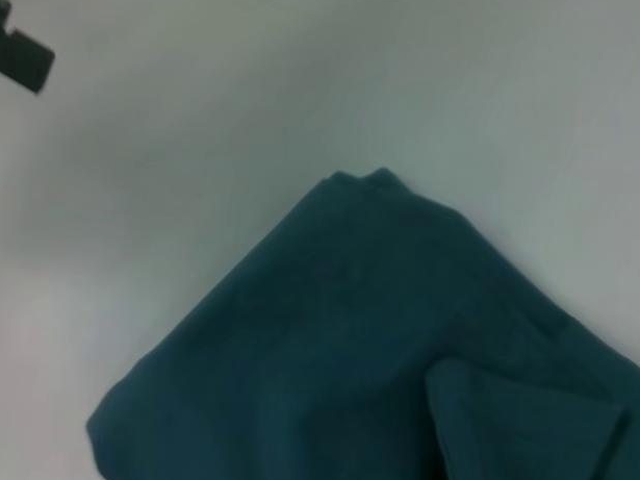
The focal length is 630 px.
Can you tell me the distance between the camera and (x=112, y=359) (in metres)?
0.32

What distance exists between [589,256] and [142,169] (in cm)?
24.3

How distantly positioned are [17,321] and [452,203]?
0.23 meters

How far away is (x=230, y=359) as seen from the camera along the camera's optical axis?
0.30 metres

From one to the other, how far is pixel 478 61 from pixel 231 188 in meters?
0.16

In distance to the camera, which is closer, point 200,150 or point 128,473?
point 128,473

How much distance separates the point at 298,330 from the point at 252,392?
3.6cm

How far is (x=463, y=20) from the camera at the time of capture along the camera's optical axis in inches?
14.84

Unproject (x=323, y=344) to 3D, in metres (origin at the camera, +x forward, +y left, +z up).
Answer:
(0.299, -0.001, -0.050)

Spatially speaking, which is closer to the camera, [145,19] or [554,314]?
[554,314]

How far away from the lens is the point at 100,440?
0.30m

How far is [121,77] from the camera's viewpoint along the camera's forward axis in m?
0.38

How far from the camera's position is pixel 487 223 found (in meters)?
0.33

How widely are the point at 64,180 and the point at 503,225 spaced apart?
0.24m

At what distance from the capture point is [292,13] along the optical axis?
388 mm

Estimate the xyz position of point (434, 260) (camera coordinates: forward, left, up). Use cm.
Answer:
(31.3, -5.7, -1.0)

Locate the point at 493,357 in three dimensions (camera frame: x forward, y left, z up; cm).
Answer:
(29.6, -8.1, -5.5)

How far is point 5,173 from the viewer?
362 millimetres

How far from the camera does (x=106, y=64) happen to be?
38.4 centimetres

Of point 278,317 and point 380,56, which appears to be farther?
point 380,56

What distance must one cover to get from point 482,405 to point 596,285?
88mm
